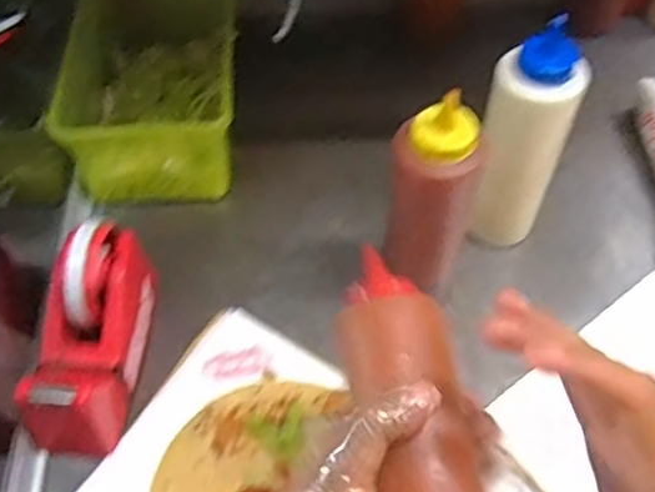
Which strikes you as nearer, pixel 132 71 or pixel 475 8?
pixel 132 71

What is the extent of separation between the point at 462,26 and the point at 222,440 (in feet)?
1.821

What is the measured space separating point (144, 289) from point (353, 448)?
29.3 cm

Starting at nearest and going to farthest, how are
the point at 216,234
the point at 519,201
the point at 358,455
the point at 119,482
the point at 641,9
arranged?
the point at 358,455 < the point at 119,482 < the point at 519,201 < the point at 216,234 < the point at 641,9

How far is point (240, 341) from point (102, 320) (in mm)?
111

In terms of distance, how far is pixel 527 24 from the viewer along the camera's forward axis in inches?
32.50

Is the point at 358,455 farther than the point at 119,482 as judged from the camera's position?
No

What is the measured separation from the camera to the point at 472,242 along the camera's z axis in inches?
25.36

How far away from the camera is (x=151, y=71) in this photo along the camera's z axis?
28.02 inches

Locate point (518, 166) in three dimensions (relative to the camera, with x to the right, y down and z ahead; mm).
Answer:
(148, -61, 564)

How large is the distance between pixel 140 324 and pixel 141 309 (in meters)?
0.012

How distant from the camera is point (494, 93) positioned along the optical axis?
524 mm

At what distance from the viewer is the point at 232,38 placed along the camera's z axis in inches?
25.91

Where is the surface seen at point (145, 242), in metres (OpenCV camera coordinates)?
(-0.169, -0.003, 0.658)

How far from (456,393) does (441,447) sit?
32mm

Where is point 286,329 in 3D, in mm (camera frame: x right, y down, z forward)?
(-33, 67, 579)

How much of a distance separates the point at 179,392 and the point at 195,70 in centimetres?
33.2

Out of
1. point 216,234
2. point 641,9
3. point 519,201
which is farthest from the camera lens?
point 641,9

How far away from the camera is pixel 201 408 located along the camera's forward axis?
1.770ft

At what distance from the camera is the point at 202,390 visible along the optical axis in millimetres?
549

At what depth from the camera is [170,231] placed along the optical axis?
66.3 cm

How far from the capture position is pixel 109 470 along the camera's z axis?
0.509m
